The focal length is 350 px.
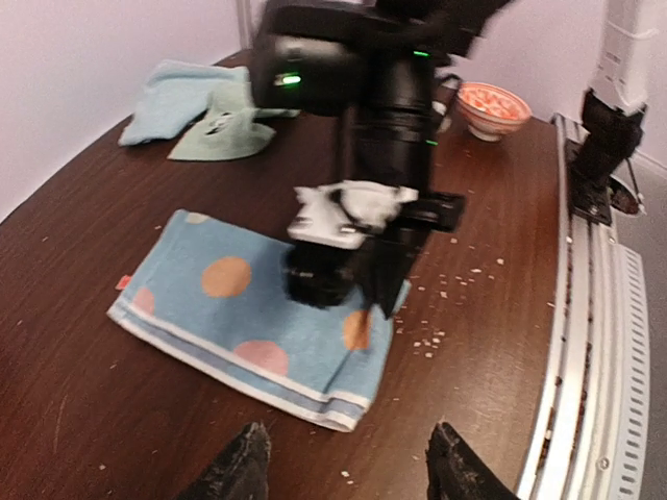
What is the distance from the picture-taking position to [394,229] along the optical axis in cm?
22.2

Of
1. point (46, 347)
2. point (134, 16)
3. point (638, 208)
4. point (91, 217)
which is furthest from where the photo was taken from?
point (134, 16)

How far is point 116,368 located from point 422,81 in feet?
1.073

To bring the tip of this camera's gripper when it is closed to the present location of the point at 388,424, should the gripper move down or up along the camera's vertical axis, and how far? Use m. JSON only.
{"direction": "down", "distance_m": 0.068}

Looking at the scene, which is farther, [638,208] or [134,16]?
[134,16]

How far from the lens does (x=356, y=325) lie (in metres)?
0.276

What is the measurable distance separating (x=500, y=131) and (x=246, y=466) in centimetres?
49.3

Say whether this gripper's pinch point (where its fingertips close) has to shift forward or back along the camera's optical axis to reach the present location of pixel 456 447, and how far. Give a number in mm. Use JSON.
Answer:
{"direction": "back", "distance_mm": 18}

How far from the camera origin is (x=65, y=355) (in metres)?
0.253

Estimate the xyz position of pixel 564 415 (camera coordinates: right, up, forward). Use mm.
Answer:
(187, -130, 235)

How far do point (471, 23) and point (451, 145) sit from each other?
1.030 ft

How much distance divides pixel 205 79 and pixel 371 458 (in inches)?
22.39

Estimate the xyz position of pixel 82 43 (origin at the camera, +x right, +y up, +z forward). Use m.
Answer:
(-0.425, 0.356, 0.389)

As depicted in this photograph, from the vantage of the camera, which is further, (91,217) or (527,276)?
(91,217)

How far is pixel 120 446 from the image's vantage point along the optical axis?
0.212 metres

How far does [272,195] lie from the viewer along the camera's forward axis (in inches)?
15.09

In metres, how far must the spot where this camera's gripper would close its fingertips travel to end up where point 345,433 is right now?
0.158

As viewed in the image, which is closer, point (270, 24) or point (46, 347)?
point (270, 24)

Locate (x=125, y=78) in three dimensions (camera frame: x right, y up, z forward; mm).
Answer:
(-398, 334, 501)

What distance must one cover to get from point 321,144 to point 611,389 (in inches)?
17.19

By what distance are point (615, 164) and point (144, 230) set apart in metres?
0.598

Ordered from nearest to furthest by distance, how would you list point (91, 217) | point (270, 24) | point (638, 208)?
point (270, 24) → point (91, 217) → point (638, 208)

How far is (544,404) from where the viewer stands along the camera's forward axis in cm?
24.2

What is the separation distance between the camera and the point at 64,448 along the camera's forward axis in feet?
0.661

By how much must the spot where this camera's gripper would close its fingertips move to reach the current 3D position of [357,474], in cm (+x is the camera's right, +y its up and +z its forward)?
(1.0, -9.7, 12.2)

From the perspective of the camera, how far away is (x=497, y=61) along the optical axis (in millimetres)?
551

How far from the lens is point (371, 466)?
0.219 meters
